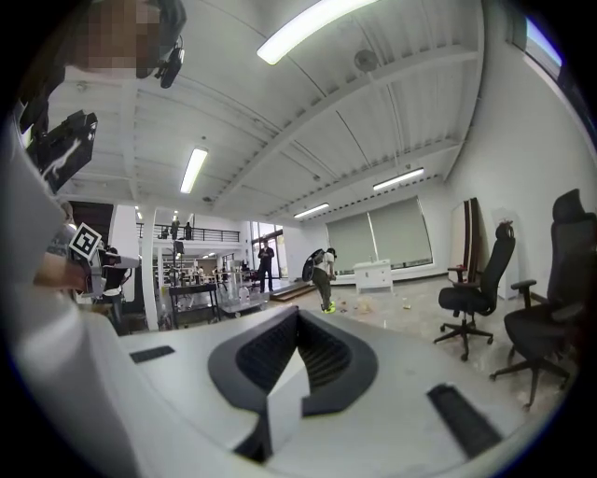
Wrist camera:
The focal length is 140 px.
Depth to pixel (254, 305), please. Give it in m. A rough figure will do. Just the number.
3.3
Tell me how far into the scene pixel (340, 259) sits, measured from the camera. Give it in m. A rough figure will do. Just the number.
5.3
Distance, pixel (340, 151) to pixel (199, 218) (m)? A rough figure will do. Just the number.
6.4
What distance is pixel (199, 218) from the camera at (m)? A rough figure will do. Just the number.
5.7
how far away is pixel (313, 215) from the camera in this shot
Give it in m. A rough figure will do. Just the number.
5.6
